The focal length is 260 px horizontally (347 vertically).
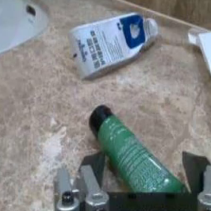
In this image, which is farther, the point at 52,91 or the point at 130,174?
the point at 52,91

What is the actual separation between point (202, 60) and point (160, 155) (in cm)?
18.0

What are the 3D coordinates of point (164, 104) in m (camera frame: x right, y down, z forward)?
(0.069, -0.001, 0.296)

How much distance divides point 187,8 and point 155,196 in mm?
385

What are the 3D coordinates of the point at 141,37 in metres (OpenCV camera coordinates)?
(0.054, -0.076, 0.378)

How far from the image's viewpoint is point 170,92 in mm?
313

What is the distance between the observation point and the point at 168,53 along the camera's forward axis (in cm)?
38.9

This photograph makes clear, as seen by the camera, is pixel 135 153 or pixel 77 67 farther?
pixel 77 67

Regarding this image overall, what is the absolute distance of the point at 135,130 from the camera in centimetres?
26.6

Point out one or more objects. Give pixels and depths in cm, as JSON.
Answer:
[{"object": "green tube", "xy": [128, 153], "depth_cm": 21.5}, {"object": "blue label", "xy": [132, 32], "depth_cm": 37.1}]

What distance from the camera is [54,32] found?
0.45 m

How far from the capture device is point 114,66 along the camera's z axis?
35.2 centimetres

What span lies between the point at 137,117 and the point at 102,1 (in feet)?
1.16

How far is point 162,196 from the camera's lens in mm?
140

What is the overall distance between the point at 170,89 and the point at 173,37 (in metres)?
0.14

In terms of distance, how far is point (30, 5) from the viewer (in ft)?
2.02

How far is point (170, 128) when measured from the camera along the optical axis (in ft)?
0.87
